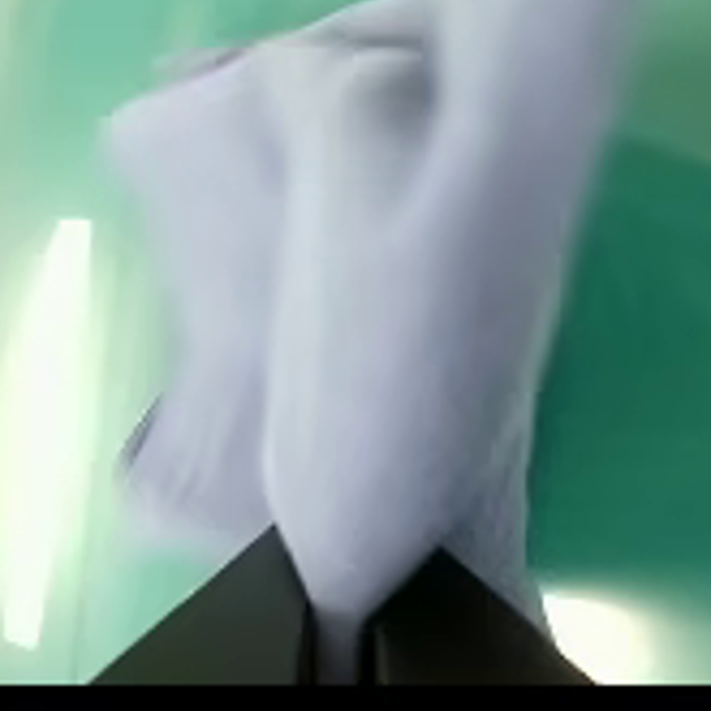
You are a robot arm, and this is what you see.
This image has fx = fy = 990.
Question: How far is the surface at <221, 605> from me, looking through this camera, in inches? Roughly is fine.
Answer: 5 inches

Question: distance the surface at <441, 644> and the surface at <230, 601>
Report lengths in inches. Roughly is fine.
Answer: 1 inch

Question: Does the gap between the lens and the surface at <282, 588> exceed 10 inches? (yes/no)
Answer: no

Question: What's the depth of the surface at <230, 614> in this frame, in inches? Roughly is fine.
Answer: 5 inches

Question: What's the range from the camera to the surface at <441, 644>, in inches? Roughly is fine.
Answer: 5 inches

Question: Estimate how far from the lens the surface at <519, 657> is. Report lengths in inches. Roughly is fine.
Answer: 4 inches

